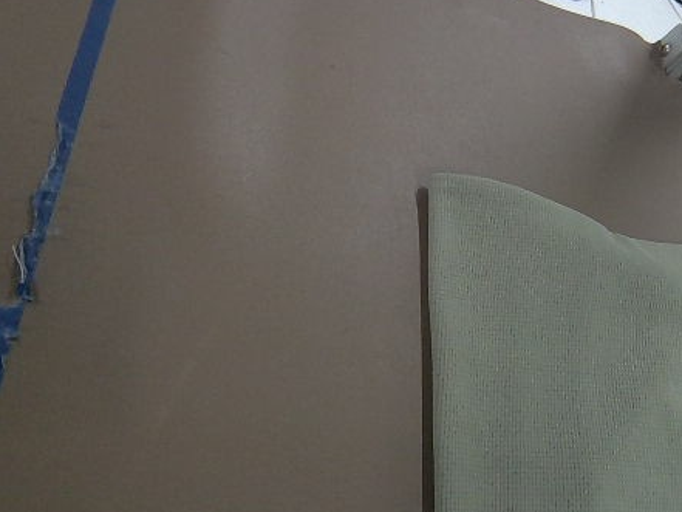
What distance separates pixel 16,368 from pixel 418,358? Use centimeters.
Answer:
approximately 17.3 cm
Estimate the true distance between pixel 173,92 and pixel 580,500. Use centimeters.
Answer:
approximately 28.3 cm
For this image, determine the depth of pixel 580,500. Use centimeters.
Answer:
approximately 34.5 cm
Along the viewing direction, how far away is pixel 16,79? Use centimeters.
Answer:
approximately 33.4 cm
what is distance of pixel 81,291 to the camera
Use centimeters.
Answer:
approximately 30.6 cm
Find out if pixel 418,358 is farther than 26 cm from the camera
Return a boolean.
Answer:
true
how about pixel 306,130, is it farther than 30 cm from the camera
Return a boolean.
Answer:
true
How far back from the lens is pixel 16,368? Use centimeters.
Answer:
approximately 28.5 cm
